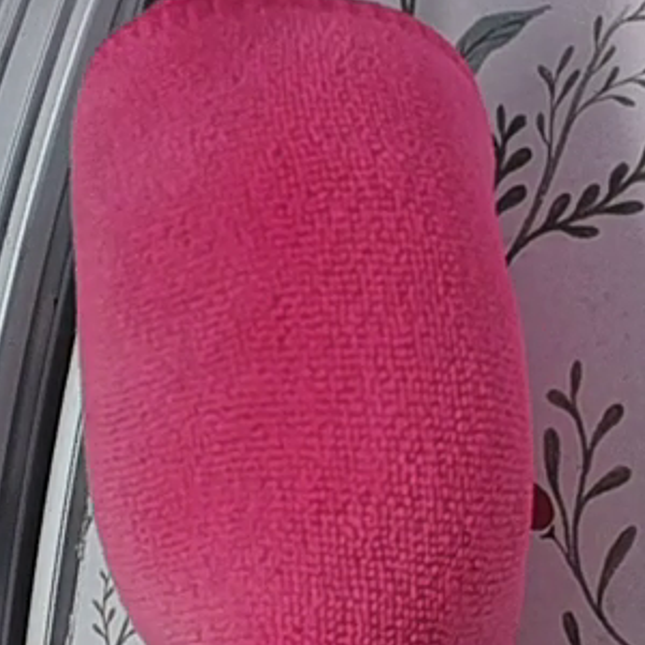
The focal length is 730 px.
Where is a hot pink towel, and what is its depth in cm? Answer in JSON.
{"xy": [308, 400], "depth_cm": 7.7}
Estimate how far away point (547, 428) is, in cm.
12.0
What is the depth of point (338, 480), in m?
0.07
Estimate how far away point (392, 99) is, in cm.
8.6
